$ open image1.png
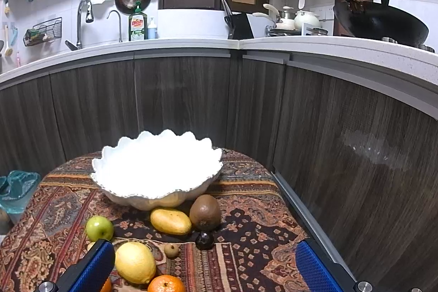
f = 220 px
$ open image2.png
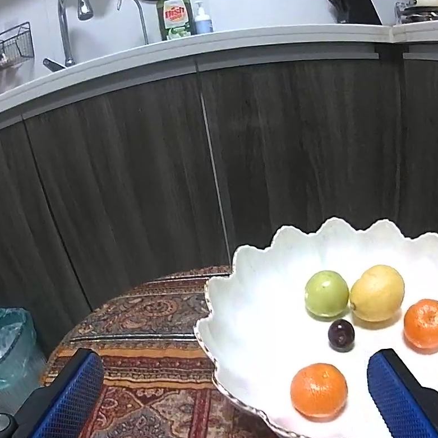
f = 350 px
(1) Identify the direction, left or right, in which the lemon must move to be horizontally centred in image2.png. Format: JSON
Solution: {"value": "left"}
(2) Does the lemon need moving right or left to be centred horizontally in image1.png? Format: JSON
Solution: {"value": "right"}
